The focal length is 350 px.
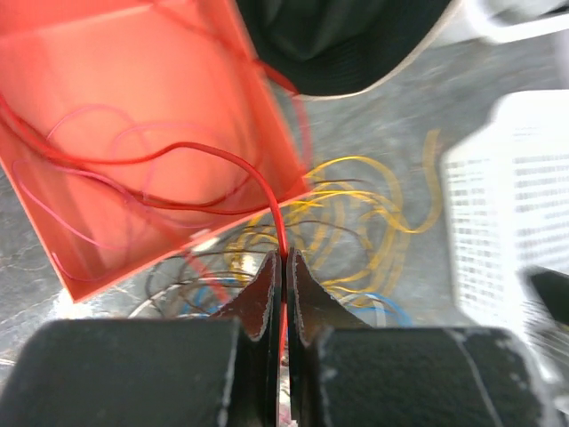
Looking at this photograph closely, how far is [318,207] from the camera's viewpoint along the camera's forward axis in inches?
13.80

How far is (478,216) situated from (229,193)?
0.24 meters

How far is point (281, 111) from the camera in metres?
0.34

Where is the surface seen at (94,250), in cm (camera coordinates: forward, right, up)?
(27.5, -15.6, -2.9)

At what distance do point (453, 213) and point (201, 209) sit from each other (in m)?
0.28

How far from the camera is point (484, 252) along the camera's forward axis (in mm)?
344

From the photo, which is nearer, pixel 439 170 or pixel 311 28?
pixel 311 28

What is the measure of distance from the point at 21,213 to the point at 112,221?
6.2 centimetres

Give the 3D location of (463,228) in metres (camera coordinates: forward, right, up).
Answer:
(0.377, 0.189, -0.015)

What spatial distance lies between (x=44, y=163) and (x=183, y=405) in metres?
0.30

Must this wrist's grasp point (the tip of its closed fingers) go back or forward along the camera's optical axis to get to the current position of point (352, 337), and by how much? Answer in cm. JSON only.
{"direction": "back", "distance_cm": 11.7}

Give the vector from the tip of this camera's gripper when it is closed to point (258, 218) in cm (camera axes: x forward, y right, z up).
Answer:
(17.4, -2.8, 1.5)

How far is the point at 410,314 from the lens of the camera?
393mm

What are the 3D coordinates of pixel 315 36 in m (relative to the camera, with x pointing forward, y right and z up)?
(0.300, 0.022, 0.155)

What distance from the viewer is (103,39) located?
27.9cm

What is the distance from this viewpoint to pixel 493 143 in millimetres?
304

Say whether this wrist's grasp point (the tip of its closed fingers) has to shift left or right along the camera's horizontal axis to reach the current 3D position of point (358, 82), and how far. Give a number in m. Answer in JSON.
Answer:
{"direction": "right", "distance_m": 0.060}

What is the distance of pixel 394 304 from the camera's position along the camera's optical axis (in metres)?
0.38

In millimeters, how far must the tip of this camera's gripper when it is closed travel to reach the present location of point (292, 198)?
130

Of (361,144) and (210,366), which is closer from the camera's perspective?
(210,366)

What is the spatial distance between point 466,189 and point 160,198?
0.30 m

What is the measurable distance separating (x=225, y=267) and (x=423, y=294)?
23.4 cm

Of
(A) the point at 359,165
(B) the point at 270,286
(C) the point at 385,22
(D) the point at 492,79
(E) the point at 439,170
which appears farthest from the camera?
(D) the point at 492,79

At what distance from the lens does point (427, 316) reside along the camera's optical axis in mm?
402

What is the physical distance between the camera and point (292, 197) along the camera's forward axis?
276mm

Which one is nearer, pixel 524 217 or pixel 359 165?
pixel 359 165

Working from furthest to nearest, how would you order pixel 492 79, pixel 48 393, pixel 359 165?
pixel 492 79, pixel 359 165, pixel 48 393
